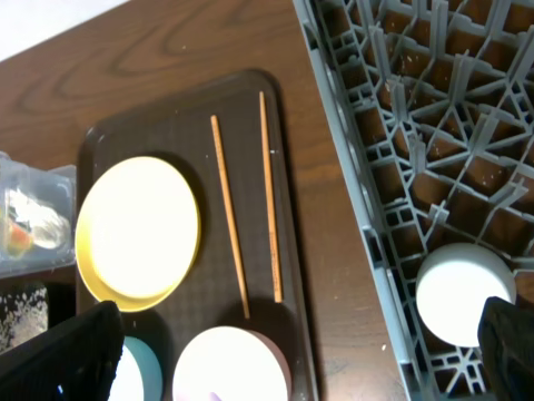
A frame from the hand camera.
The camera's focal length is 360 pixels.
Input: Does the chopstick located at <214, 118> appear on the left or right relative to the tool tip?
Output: Left
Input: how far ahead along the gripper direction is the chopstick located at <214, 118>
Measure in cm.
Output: 36.8cm
